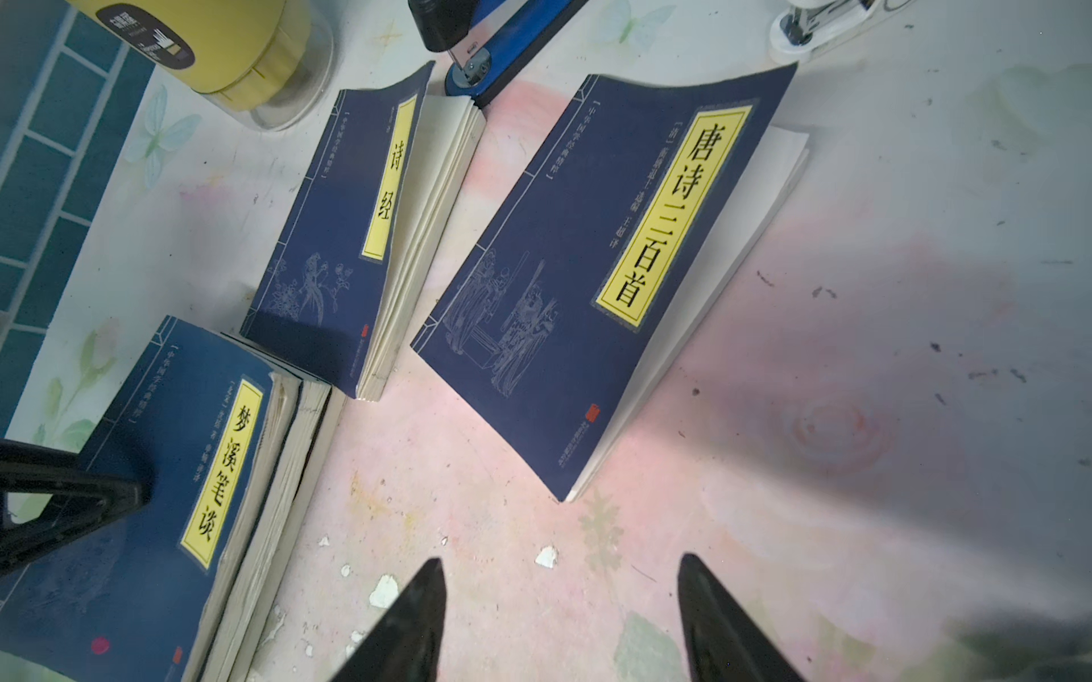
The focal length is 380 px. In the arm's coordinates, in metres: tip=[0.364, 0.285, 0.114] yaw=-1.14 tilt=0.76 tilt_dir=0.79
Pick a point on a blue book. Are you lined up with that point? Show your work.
Blue book: at (108, 609)
Where the gripper would land, going straight down: (613, 508)
Error right in the image ≈ -0.279 m
Error up in the image ≈ -0.057 m
Image right, in the arm's axes = (cos(yaw), sin(yaw)) = (cos(-1.14), sin(-1.14)) = (0.418, -0.909)
Image up, in the arm's axes = (-sin(yaw), cos(yaw)) = (0.909, 0.418)
Move = error right × image right + error up × image up = -0.279 × (0.418, -0.909) + (-0.057) × (0.909, 0.418) = (-0.168, 0.230) m
Goal = tip + move = (0.364, 0.285) + (-0.168, 0.230) = (0.196, 0.515) m
Distance to move = √((-0.168)² + 0.230²) = 0.285 m
Lined up (within 0.02 m)? 0.285 ≥ 0.02, so no
